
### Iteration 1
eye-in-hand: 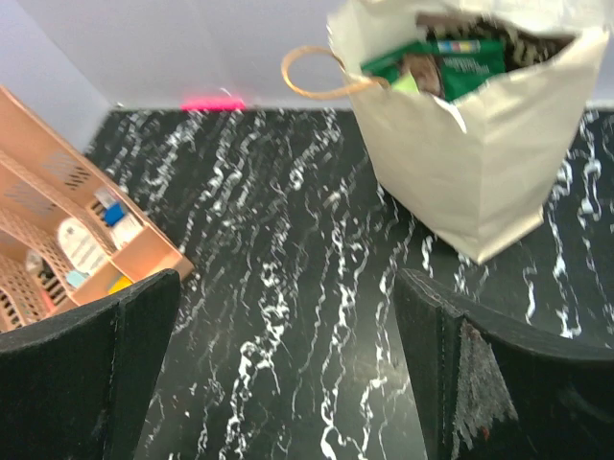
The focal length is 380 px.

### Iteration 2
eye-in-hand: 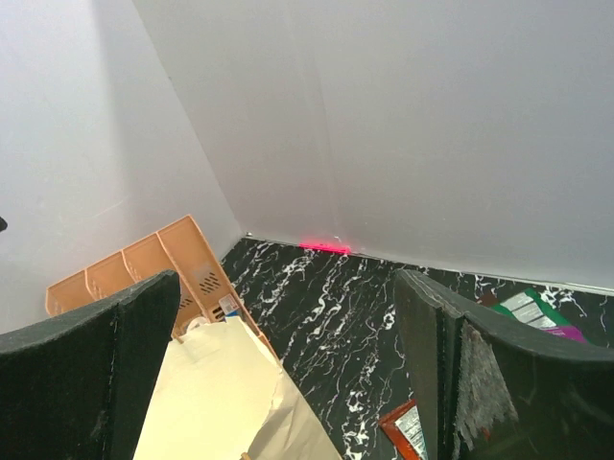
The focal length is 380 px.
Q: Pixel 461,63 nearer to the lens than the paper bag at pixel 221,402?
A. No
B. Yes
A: A. No
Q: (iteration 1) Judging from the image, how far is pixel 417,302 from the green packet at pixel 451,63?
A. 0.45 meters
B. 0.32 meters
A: A. 0.45 meters
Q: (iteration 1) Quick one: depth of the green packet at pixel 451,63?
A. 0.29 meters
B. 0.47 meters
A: B. 0.47 meters
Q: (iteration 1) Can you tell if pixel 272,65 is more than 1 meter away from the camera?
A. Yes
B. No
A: B. No
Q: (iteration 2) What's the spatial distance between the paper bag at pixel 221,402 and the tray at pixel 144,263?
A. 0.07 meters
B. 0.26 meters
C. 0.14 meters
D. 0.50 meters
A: D. 0.50 meters
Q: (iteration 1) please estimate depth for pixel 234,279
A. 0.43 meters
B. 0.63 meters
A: B. 0.63 meters
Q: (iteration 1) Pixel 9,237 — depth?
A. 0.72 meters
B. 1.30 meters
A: A. 0.72 meters
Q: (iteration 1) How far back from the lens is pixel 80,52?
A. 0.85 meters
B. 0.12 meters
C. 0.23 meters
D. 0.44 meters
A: A. 0.85 meters
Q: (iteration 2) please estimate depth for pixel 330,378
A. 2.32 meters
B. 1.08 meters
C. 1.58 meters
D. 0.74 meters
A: D. 0.74 meters
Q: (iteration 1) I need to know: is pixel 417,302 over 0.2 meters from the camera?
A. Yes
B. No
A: B. No
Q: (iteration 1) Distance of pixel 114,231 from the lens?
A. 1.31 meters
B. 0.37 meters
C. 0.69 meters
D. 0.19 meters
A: C. 0.69 meters
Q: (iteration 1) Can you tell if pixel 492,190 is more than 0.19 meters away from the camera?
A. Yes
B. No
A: A. Yes
